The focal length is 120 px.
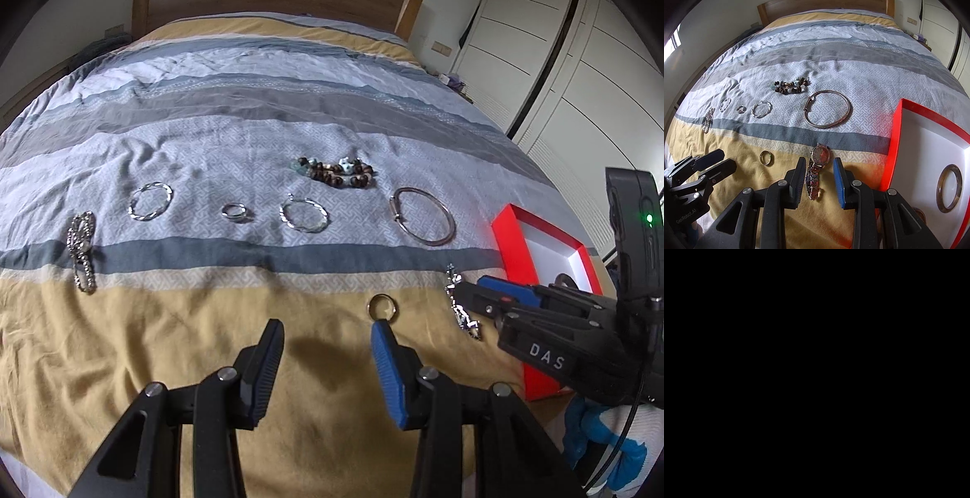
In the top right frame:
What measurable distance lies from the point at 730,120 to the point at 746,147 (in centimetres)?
8.7

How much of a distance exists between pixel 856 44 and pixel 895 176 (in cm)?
39.6

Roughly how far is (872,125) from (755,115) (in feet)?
0.611

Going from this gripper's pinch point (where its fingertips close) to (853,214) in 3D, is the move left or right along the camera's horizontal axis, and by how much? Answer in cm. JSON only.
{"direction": "right", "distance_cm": 3.4}

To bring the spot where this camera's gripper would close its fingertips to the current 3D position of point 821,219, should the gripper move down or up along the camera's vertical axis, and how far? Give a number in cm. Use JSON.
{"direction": "down", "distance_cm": 5.8}

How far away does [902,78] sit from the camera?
18.4 cm

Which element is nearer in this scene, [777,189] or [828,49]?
[777,189]

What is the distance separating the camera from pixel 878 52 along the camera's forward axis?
0.257 meters

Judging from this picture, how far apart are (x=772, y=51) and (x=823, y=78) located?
30.1 cm

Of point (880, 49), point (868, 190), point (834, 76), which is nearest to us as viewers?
point (868, 190)

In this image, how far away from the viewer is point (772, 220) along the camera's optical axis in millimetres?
43

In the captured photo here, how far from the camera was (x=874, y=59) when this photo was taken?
23.2 cm

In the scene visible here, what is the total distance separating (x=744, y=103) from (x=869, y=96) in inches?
9.39

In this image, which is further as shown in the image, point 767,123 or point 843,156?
point 767,123

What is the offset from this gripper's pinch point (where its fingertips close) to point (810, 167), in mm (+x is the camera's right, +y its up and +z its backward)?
(-12, -6, -1)

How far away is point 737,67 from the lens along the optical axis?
0.343 meters

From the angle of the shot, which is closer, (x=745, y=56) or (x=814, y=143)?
(x=814, y=143)

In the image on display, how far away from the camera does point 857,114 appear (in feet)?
0.521

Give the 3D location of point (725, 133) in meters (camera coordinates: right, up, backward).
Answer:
(-0.178, -0.006, -0.169)

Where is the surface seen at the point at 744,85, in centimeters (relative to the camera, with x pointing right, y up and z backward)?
(-19.6, 11.6, -24.3)

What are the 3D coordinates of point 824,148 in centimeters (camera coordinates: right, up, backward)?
(0.5, -2.1, -13.9)

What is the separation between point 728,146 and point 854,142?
0.650 ft

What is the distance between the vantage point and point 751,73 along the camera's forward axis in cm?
26.8

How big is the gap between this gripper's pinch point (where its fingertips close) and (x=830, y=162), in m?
0.012

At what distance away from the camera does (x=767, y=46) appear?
41.5 centimetres

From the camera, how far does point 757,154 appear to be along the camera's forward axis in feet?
0.490

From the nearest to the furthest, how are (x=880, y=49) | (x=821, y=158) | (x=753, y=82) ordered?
(x=821, y=158)
(x=753, y=82)
(x=880, y=49)
